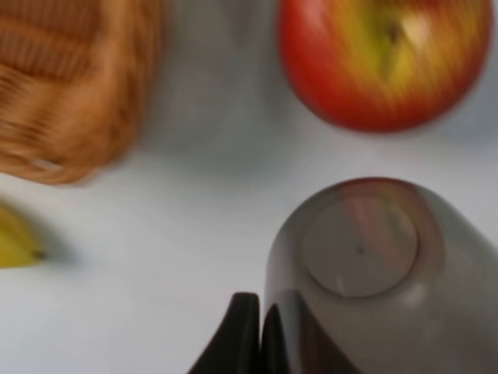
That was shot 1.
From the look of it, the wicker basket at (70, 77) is 21.0 cm from the camera.
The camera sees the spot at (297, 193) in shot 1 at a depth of 24.4 cm.
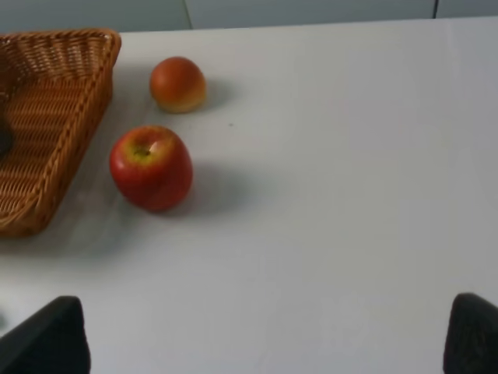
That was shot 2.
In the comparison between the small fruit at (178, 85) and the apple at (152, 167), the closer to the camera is the apple.
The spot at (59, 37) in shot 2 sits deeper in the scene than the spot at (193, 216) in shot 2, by 11.5 cm.
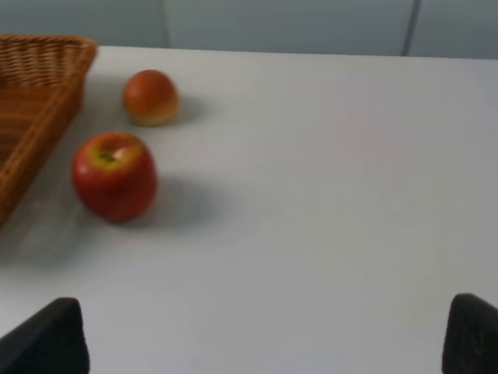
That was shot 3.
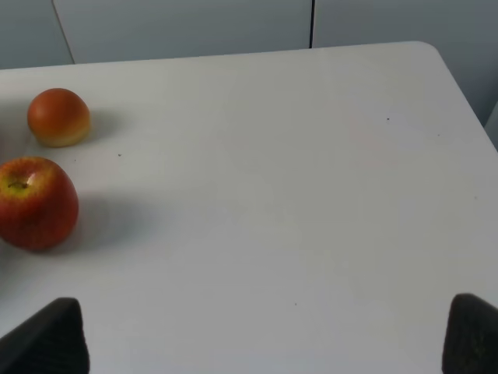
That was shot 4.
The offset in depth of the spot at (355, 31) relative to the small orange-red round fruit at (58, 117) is 22.8 cm.
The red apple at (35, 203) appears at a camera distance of 40.7 cm.
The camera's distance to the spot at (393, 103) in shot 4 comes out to 58.0 cm.
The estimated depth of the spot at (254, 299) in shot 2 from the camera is 41.4 cm.
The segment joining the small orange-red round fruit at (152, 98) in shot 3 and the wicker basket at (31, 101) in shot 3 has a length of 16.4 cm.
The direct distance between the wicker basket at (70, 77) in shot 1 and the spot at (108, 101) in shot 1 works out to 5.4 cm.
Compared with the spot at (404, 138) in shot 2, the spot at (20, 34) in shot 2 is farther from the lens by 10.4 cm.
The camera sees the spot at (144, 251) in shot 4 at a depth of 44.7 cm.
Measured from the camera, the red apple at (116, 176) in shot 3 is 42.6 cm away.
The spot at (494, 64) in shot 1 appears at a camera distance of 22.0 cm.
